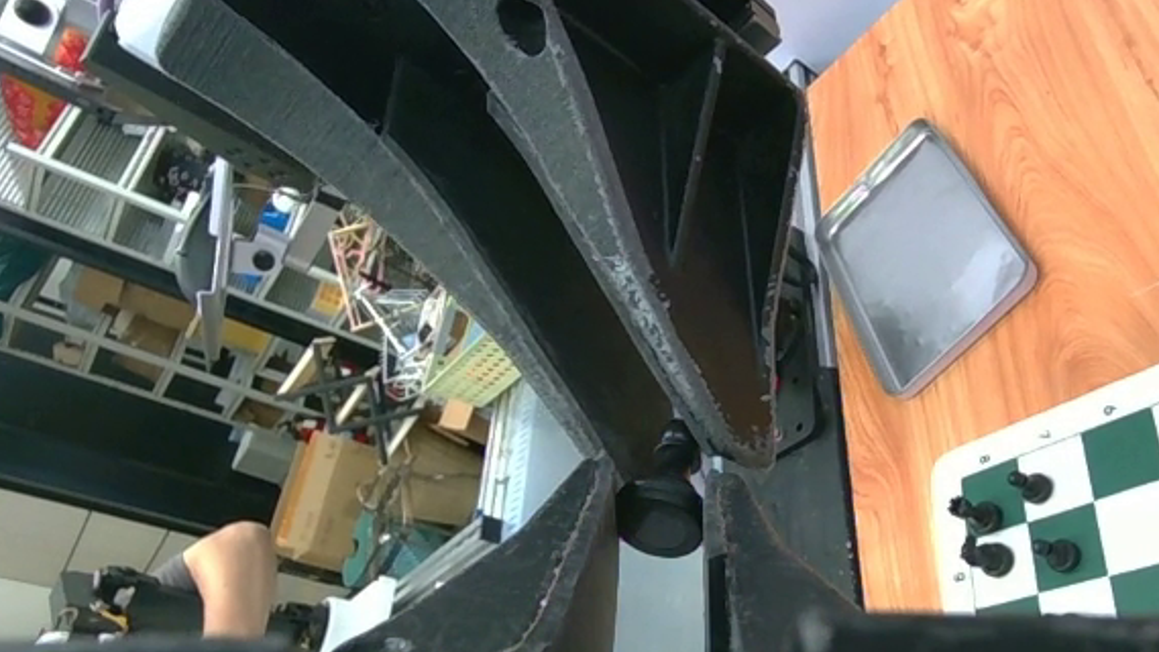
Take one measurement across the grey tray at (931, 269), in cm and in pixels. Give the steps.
Actual span ≈ 12.1 cm
Opposite edges: (845, 306), (990, 204)
Span in the image = √((990 - 845)² + (306 - 204)²) = 177 px
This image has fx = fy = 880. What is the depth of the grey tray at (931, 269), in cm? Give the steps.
Distance from the camera = focal length · actual span / span in the image = 880 · 12.1 / 177 = 60.2 cm
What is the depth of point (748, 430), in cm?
15.0
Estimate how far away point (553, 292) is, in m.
0.161
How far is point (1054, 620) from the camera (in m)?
0.034
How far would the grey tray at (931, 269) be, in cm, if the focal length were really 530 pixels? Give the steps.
Distance from the camera = focal length · actual span / span in the image = 530 · 12.1 / 177 = 36.2 cm
